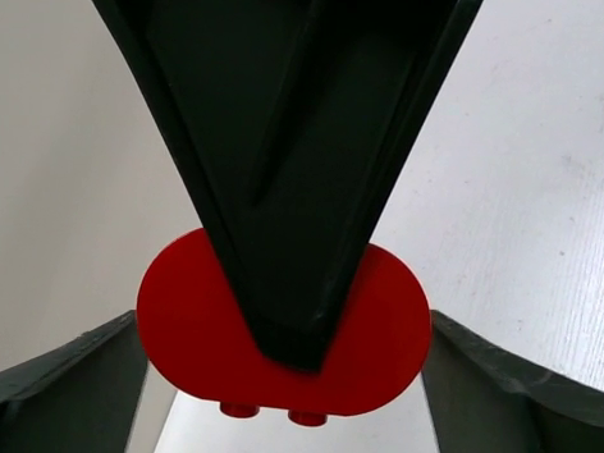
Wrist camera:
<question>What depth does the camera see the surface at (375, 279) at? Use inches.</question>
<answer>4.2 inches</answer>
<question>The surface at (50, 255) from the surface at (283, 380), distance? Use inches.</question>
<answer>21.4 inches</answer>
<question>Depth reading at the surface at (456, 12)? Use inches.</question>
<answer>3.4 inches</answer>
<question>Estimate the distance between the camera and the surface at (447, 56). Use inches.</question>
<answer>3.5 inches</answer>
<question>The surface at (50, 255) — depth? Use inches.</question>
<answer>22.5 inches</answer>
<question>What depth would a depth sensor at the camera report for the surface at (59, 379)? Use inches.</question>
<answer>3.6 inches</answer>
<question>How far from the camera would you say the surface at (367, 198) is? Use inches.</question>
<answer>3.8 inches</answer>
